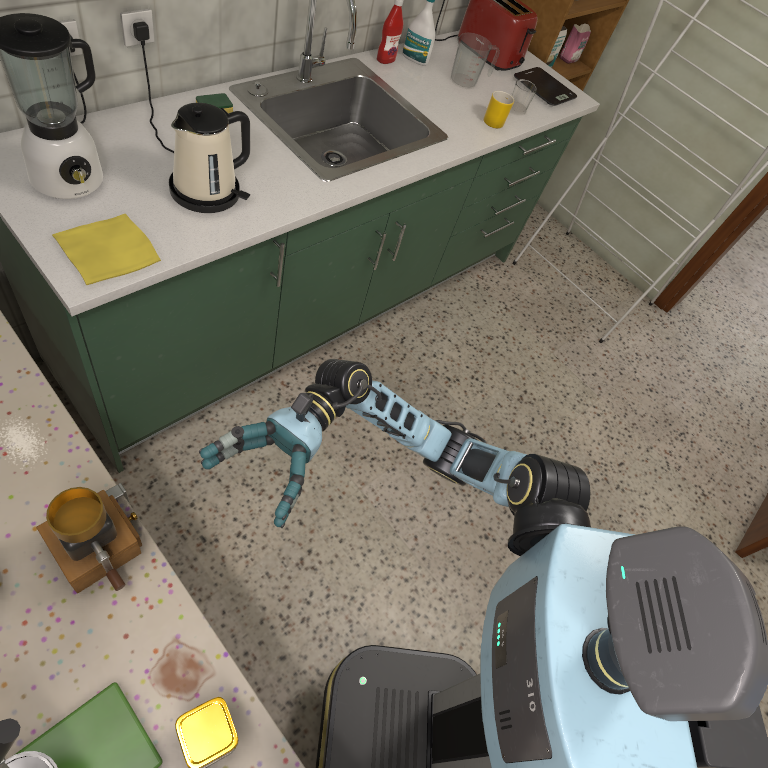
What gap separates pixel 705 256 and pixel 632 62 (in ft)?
3.152

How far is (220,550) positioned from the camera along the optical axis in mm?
1980

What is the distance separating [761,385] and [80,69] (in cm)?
317.9

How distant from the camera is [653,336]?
303.9 cm

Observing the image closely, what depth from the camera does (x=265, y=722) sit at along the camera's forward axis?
996mm

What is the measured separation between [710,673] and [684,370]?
9.126 feet

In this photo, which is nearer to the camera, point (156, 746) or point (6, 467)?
point (156, 746)

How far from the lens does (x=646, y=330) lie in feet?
10.015

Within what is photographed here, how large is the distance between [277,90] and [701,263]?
2153mm

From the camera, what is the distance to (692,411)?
110.45 inches

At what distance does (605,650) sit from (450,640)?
1459mm

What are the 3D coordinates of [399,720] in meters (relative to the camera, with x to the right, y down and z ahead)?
(0.041, 0.900, 1.593)

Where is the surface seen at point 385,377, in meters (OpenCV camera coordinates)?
(0.006, -0.028, 2.525)

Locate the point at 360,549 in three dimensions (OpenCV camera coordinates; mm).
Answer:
(-82, 579, 2086)

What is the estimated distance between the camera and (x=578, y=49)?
108.19 inches

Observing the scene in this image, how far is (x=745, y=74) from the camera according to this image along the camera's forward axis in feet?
7.960

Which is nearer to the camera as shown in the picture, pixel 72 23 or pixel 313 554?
pixel 72 23

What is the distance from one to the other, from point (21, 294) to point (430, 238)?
1.414 meters

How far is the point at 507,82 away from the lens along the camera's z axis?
2298 millimetres

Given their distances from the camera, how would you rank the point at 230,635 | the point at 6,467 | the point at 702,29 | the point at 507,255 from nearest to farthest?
the point at 6,467, the point at 230,635, the point at 702,29, the point at 507,255

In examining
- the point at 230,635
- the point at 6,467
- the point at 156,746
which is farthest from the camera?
the point at 230,635

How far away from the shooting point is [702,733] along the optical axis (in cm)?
67.3

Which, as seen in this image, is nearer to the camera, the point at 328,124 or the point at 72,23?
the point at 72,23
